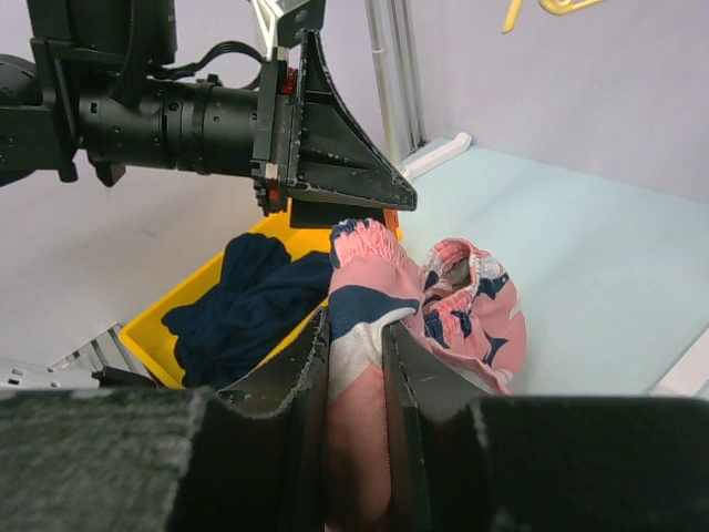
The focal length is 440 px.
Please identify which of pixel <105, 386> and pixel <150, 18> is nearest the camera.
Pixel <150, 18> is closer.
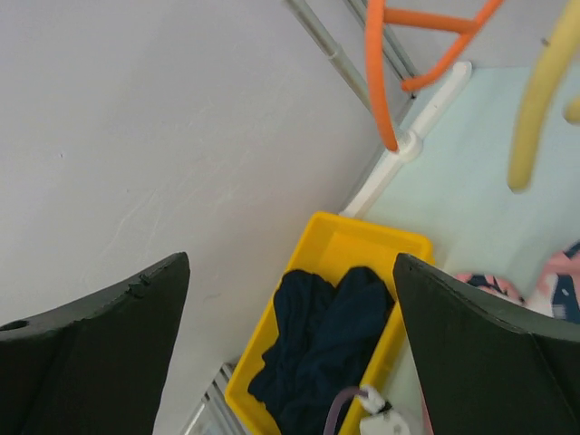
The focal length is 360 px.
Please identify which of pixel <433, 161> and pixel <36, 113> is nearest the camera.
Pixel <36, 113> is closer.
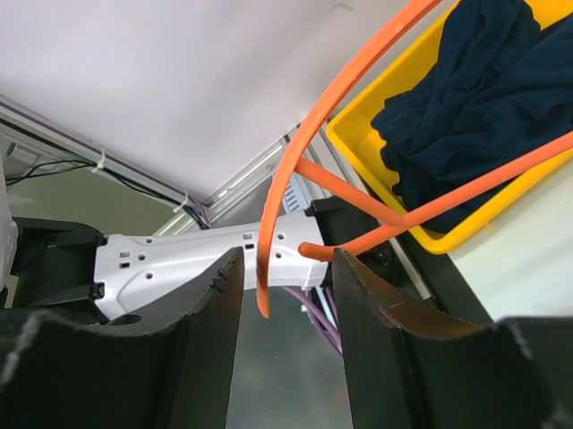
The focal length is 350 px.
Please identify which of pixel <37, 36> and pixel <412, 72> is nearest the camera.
Pixel <37, 36> is closer.
